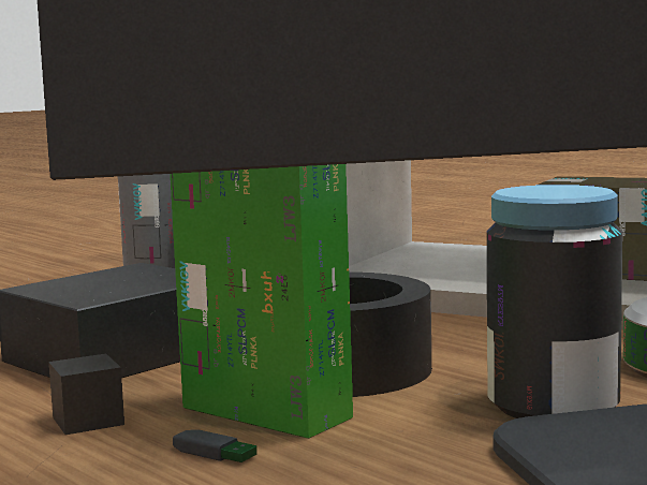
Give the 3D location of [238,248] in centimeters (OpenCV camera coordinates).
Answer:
(-4.2, 0.3, 52.5)

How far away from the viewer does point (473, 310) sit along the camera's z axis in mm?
753

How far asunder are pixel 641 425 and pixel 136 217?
44.2 centimetres

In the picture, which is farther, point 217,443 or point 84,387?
point 84,387

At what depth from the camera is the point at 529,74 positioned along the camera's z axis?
39.1 centimetres

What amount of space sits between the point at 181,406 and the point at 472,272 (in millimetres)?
323

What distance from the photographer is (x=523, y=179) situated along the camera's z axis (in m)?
1.578

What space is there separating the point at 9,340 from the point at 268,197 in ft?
0.792

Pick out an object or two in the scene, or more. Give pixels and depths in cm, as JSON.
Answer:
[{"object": "block", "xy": [86, 394], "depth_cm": 53.4}, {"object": "box", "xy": [264, 295], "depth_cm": 51.9}, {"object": "plug", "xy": [214, 445], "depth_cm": 49.0}]

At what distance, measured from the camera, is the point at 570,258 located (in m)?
0.507

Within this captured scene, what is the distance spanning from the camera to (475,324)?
2.392ft

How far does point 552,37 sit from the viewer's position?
391 millimetres

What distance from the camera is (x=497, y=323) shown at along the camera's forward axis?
0.533 m

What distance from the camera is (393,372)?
58.5cm

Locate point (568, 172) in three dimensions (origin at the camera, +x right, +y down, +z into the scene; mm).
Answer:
(378, -109, 1659)

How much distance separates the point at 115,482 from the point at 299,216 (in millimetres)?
146
